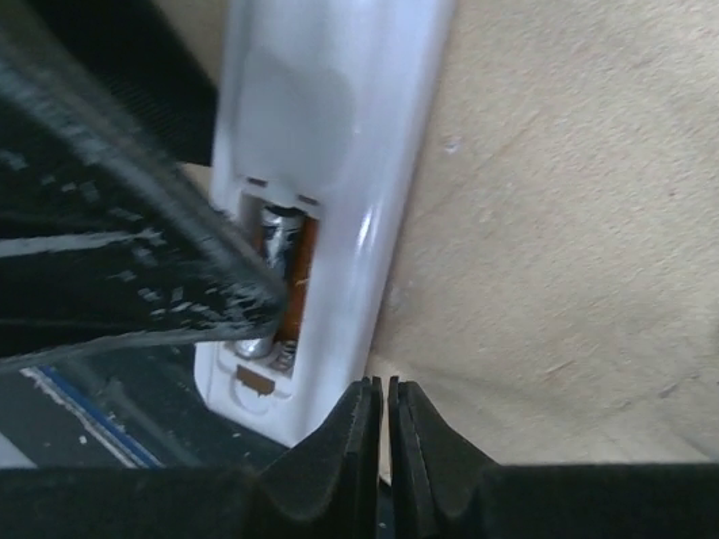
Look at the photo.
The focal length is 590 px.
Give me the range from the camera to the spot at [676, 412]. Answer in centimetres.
Approximately 13.4 cm

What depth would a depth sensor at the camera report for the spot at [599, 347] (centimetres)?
Approximately 13.8 cm

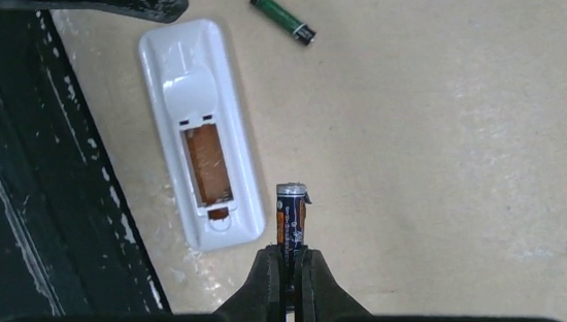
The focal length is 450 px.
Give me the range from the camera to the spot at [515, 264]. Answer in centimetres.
Approximately 28.3 cm

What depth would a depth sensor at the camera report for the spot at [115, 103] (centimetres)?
Approximately 27.5 cm

